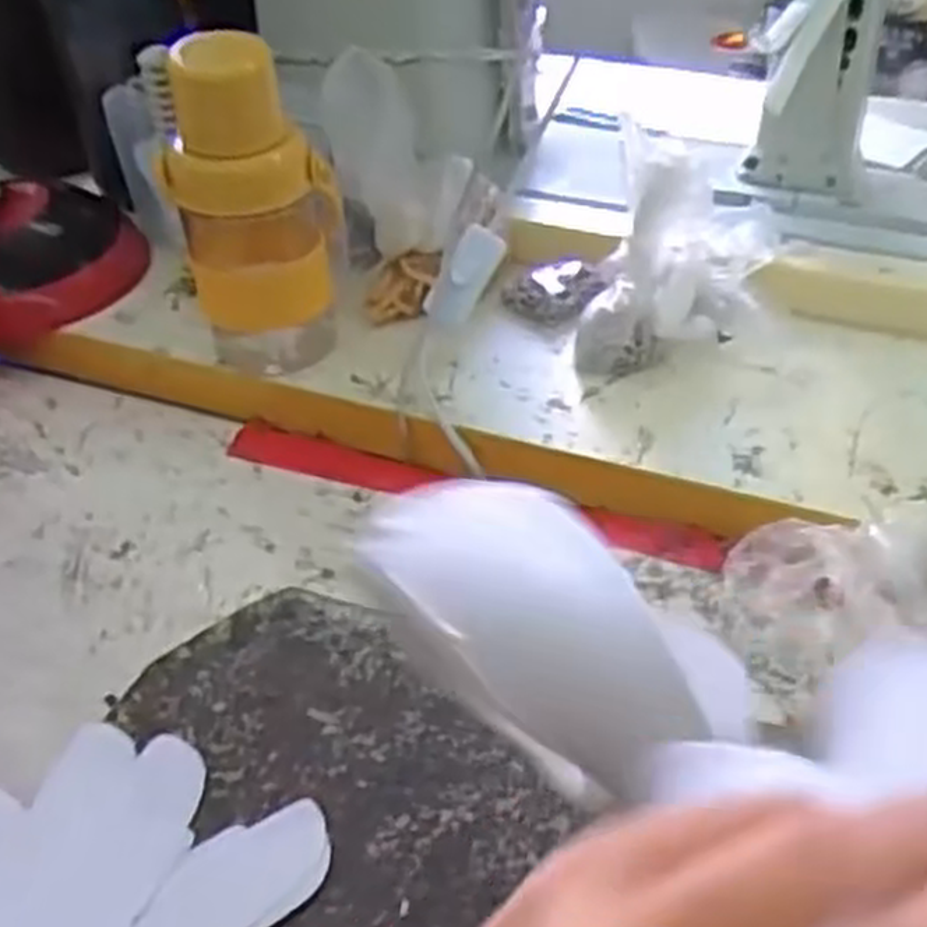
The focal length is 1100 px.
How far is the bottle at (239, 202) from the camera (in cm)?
66.2
